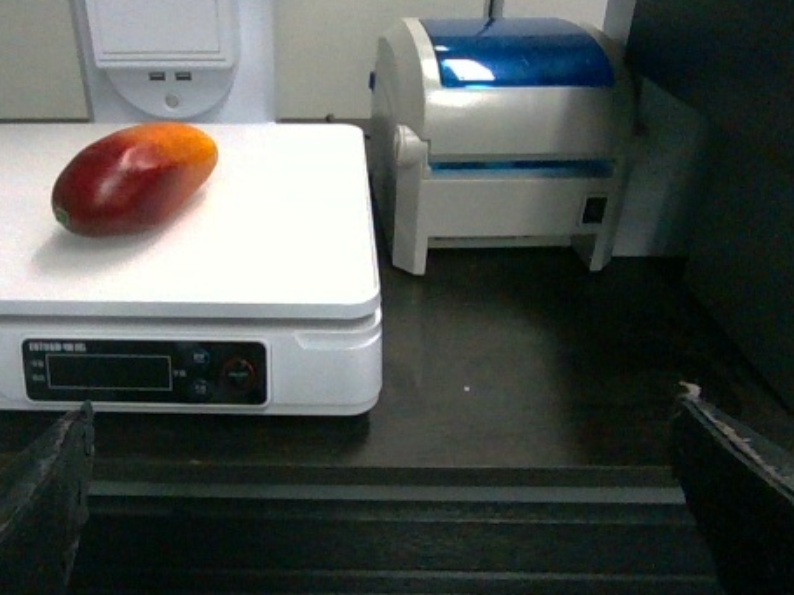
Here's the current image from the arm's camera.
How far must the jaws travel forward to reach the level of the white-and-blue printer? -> 40.9 cm
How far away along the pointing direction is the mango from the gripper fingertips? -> 29.1 cm
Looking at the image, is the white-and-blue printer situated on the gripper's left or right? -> right
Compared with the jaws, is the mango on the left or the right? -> left
